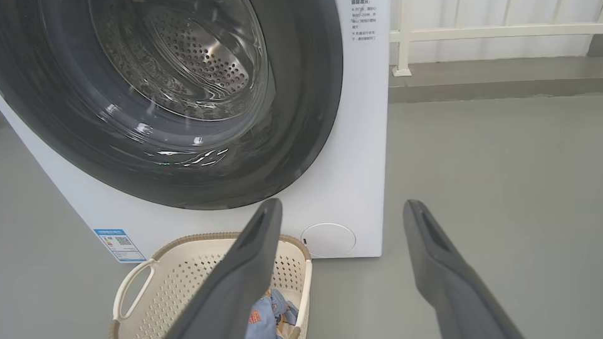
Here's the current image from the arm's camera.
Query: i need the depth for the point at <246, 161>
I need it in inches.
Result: 18.3 in
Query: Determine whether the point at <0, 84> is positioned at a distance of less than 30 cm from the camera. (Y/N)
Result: N
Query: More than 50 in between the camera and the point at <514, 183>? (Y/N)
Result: N
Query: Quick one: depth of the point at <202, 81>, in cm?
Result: 50.0 cm
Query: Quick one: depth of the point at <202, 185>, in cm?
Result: 49.5 cm
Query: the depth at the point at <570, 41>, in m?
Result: 1.245 m
